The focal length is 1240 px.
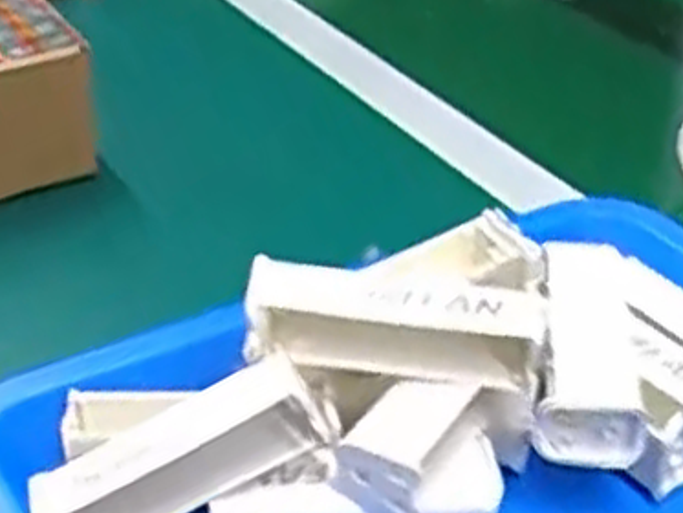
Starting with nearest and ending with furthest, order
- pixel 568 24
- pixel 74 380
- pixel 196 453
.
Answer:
pixel 196 453 → pixel 74 380 → pixel 568 24

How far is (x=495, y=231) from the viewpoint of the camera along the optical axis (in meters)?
0.512

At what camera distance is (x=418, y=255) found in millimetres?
492

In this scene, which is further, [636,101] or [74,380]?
[636,101]

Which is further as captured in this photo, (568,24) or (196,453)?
(568,24)

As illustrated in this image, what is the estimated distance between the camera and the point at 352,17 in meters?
1.043

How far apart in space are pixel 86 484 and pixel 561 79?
2.770 feet

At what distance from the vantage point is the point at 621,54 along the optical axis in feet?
3.892

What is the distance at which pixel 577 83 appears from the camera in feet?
3.870

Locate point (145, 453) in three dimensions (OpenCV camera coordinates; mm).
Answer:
(-66, 66, 411)

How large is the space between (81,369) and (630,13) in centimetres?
82.6

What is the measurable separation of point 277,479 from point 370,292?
7.3 cm

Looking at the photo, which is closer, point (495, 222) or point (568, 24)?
point (495, 222)

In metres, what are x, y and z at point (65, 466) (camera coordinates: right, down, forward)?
(-0.097, 0.074, 0.428)

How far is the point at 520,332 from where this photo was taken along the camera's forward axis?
1.426ft

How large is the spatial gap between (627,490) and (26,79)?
357 millimetres

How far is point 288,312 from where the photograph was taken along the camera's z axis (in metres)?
0.420

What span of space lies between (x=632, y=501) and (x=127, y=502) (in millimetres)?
187

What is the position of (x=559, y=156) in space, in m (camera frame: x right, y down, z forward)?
(0.213, -0.097, 1.225)

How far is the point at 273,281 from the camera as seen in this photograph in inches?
16.66

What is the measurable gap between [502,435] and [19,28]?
372mm

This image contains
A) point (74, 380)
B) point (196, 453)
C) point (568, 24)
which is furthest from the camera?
point (568, 24)

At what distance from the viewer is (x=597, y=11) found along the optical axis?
1137 millimetres
